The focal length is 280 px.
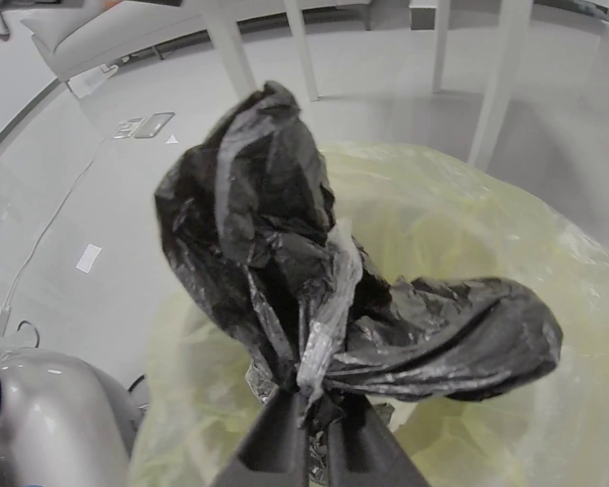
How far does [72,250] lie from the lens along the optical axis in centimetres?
63.4

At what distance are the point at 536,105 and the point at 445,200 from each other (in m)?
0.713

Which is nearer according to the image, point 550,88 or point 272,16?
point 550,88

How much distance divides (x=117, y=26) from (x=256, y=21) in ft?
2.715

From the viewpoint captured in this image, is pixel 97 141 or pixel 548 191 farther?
pixel 97 141

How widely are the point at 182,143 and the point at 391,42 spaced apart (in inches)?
32.08

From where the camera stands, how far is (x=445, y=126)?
0.549 m

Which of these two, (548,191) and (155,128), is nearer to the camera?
(548,191)

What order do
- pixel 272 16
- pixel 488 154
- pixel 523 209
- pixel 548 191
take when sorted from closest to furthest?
pixel 523 209
pixel 488 154
pixel 548 191
pixel 272 16

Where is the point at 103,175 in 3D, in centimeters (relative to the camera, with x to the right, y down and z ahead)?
(-67.3, -21.6, 78.9)

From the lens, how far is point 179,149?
746 millimetres

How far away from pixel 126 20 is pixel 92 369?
1790mm

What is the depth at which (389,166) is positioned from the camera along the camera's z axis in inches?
6.88

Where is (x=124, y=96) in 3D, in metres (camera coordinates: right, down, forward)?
(-0.966, -0.764, 1.198)

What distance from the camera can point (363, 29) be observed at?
951mm

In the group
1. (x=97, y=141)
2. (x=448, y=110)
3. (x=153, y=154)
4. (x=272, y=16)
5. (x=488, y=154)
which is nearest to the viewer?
(x=488, y=154)

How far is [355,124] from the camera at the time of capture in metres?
0.618

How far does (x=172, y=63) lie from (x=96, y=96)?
2.155ft

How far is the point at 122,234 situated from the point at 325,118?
0.583 meters

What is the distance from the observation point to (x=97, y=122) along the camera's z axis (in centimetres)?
110.2

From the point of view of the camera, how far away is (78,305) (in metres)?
0.525

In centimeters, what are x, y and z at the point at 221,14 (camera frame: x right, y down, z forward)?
(-9.6, -25.4, 24.4)

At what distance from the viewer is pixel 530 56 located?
2.135ft
